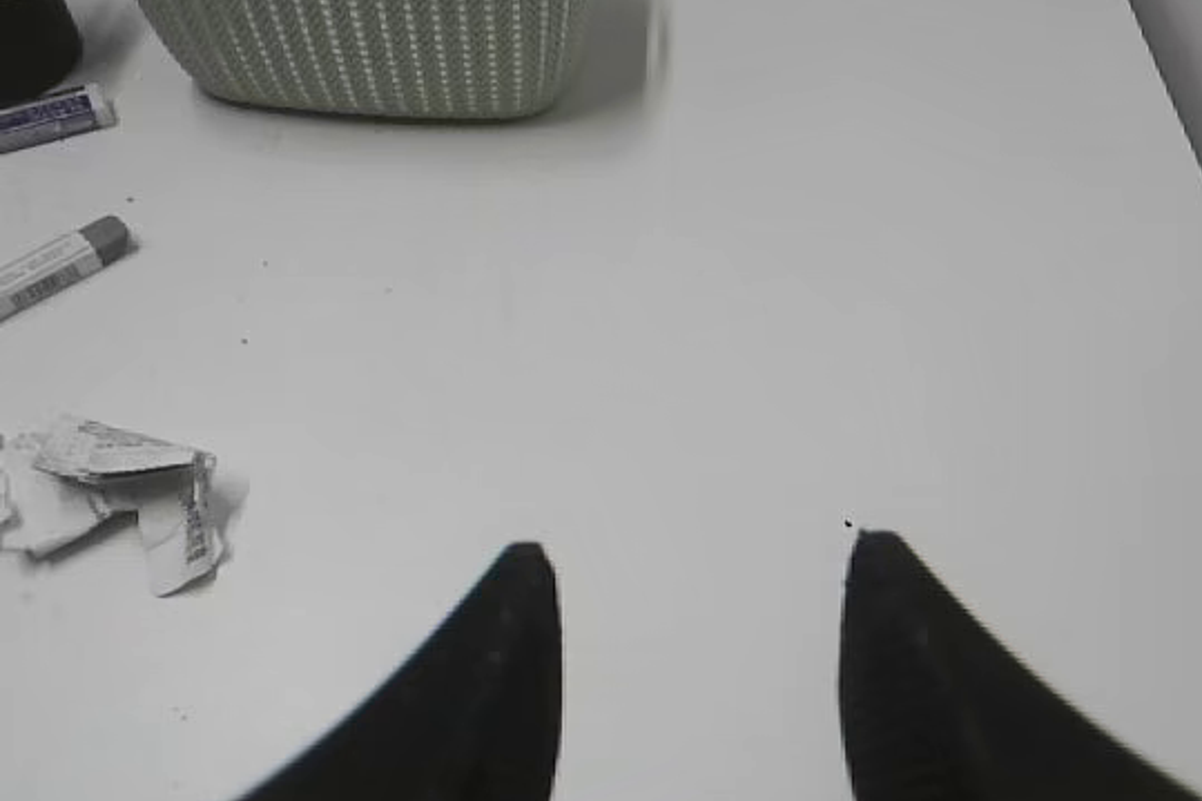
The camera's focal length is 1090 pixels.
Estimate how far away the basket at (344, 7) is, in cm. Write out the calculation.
True size ≈ 18.6 cm
Edges: (143, 10), (587, 10)
Size in pixels = 587 - 143 = 444 px
Depth = focal length · true size / size in pixels = 1090 · 18.6 / 444 = 45.7 cm
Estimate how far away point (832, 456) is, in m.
0.413
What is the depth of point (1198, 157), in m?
0.569
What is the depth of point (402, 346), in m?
0.431
